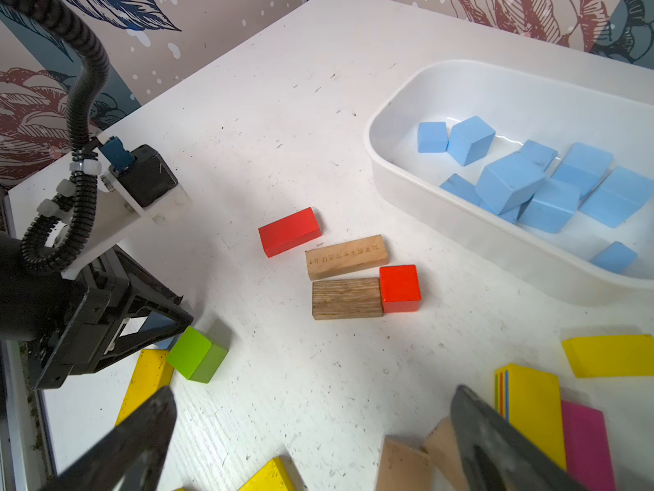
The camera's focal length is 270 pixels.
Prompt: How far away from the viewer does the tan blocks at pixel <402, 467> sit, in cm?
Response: Around 17.0 centimetres.

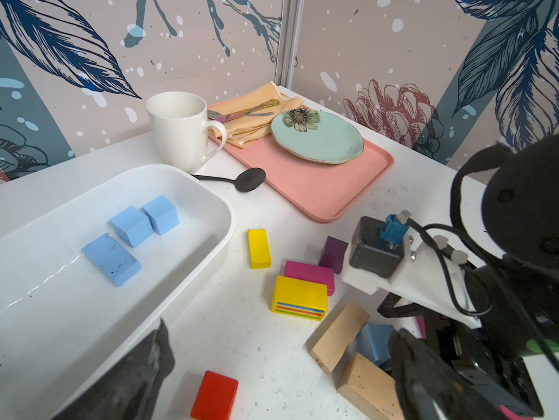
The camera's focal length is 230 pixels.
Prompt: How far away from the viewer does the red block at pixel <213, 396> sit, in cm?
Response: Around 18.9 centimetres.

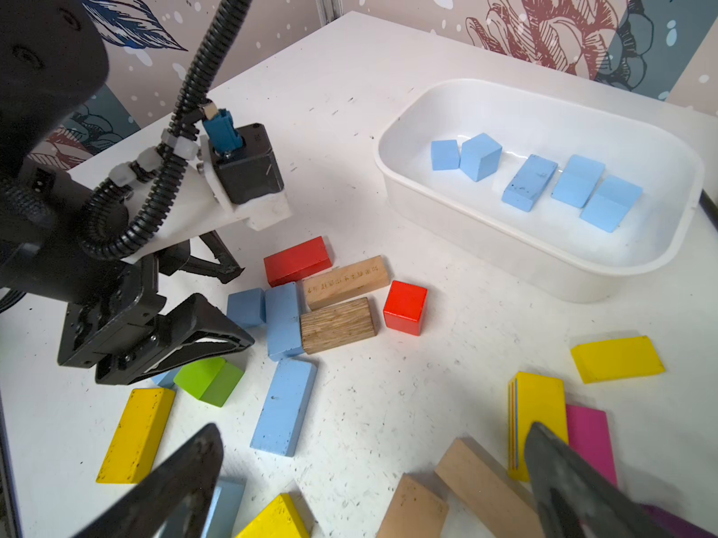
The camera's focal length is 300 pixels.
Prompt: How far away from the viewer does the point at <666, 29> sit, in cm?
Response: Around 33.4 centimetres.

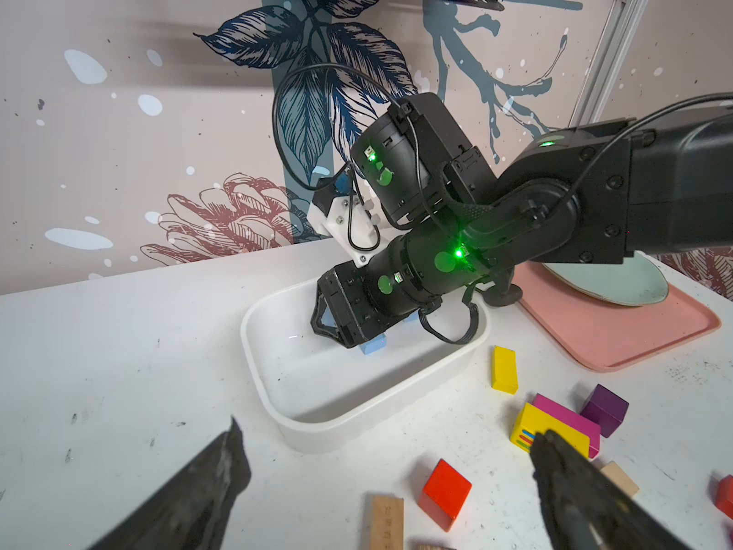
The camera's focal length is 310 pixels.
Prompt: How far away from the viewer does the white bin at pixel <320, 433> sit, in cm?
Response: Around 24.2 centimetres.

